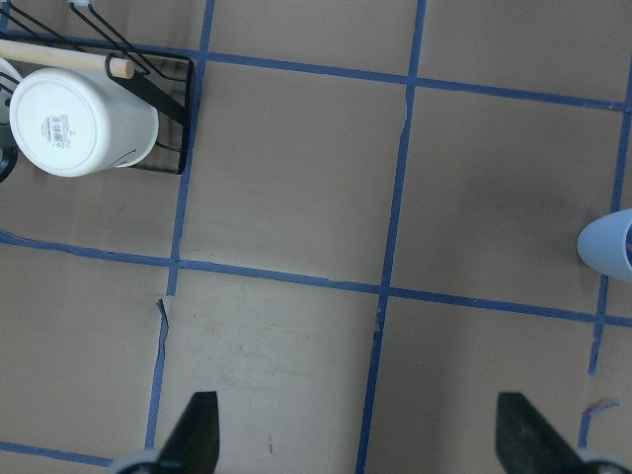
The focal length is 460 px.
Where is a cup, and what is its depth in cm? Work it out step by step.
Pixel: (607, 246)
Endpoints: (604, 215), (604, 275)
Size in pixels = 275 − 215 = 60 px
Physical size ≈ 6.1 cm
Distance from the camera = focal length × physical size ÷ size in pixels = 460 × 6.1 ÷ 60 = 46.8 cm
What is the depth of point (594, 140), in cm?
50.6
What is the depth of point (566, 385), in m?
0.506
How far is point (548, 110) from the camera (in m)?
0.508
